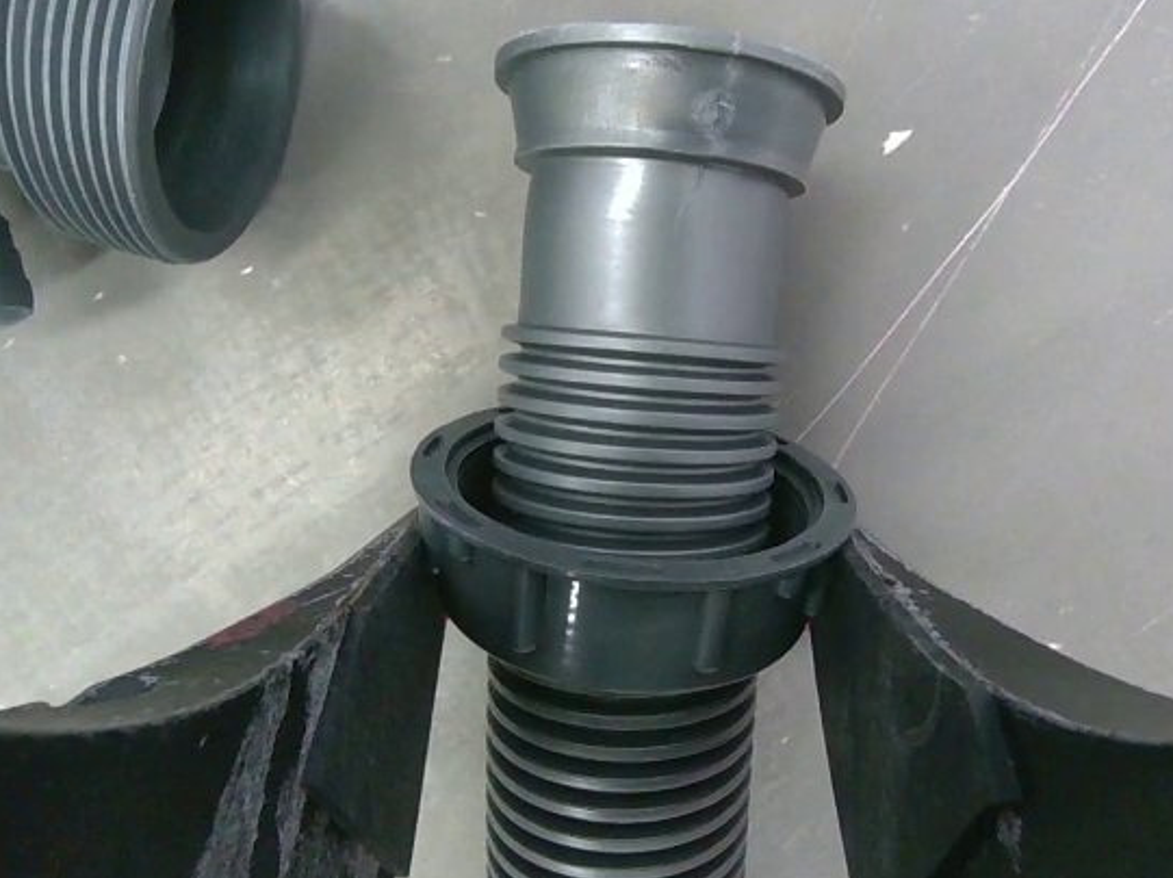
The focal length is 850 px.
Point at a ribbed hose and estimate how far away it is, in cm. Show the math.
Position in the image: (616, 796)
Endpoints: (488, 794), (746, 808)
Size in the image = sqrt((746 - 488)^2 + (808 - 794)^2) = 258 px
Physical size: about 4.1 cm
Distance = focal length * physical size / size in the image = 850 * 4.1 / 258 = 13.5 cm
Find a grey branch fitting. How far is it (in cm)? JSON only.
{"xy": [133, 11], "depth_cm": 10.6}
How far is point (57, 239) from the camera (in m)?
0.158
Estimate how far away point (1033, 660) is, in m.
0.087
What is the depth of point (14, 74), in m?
0.106
